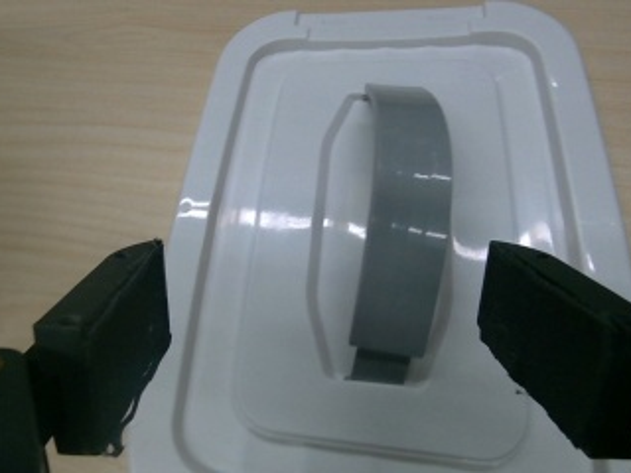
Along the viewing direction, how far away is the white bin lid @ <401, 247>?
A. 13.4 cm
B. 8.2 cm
A. 13.4 cm

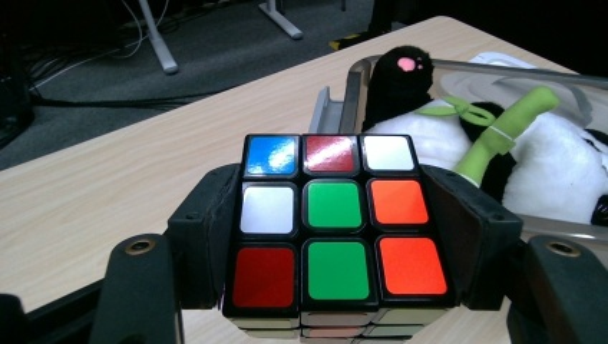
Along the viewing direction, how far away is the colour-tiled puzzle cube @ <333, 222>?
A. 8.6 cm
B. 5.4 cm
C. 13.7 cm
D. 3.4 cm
A. 8.6 cm

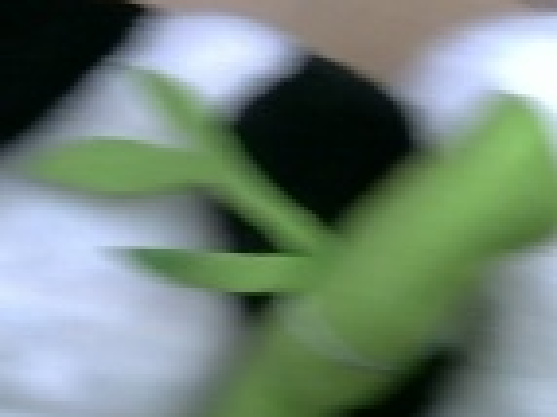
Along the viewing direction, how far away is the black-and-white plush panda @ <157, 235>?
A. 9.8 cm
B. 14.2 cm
B. 14.2 cm

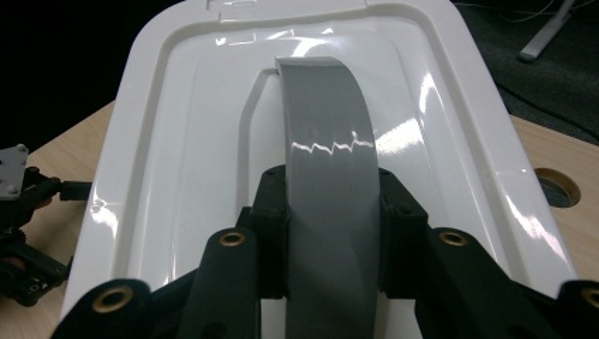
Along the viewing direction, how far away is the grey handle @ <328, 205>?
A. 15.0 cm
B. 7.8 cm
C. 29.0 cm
B. 7.8 cm

